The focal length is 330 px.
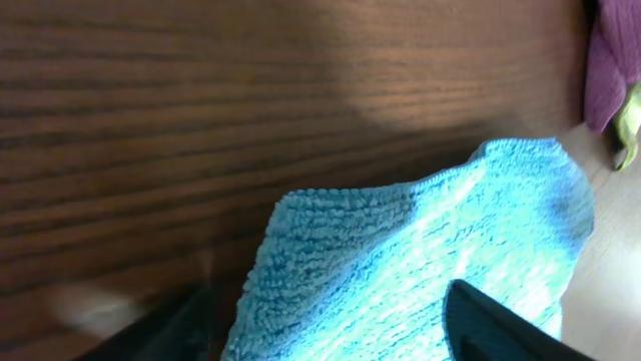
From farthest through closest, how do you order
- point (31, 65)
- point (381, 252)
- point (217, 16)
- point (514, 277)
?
1. point (514, 277)
2. point (381, 252)
3. point (217, 16)
4. point (31, 65)

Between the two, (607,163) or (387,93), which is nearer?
(387,93)

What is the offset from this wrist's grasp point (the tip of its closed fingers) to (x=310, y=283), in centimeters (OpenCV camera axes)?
(-0.3, -0.2, 0.7)

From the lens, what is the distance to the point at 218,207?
0.324 feet

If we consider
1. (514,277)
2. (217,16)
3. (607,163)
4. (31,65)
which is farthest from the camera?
(607,163)

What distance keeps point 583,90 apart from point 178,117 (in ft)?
1.01

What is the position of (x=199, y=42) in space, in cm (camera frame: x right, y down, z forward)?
(-3.5, -3.9, 9.1)

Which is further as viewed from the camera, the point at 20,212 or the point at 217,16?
the point at 217,16

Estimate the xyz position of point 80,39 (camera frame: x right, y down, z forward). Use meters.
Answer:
(-0.057, -0.033, 0.076)

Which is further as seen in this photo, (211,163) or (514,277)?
(514,277)

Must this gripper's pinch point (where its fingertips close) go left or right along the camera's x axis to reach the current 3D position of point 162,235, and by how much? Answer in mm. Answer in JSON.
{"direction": "left", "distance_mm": 44}

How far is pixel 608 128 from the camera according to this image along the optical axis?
30.7 cm

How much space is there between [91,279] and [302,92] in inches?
3.20

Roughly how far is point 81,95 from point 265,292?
0.228ft

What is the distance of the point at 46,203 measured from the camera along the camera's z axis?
0.246ft

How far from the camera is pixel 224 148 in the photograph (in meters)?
0.10

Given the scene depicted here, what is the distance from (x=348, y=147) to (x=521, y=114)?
0.466 ft

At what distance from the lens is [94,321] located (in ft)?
0.27

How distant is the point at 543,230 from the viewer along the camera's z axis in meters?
0.20

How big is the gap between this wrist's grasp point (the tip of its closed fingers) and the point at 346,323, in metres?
0.03

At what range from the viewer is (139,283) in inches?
3.46

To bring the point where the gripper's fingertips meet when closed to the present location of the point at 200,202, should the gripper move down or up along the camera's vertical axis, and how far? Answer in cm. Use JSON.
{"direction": "up", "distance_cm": 2.8}

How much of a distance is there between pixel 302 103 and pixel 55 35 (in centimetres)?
6.7

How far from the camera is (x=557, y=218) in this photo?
20.6cm

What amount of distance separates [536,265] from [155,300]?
0.22 metres

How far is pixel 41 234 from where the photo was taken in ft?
0.25

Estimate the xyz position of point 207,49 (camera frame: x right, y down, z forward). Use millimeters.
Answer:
(-33, -38, 93)
